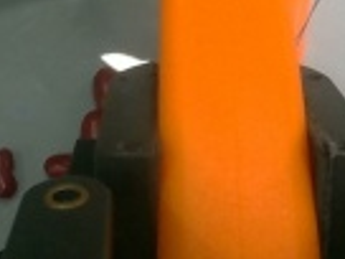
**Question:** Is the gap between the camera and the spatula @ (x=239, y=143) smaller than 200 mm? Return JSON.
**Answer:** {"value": true}

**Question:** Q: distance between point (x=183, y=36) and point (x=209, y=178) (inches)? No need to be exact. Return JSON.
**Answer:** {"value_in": 1}

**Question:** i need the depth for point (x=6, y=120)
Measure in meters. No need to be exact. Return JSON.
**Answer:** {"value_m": 0.18}

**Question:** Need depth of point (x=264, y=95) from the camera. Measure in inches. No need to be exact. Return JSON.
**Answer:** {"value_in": 3}

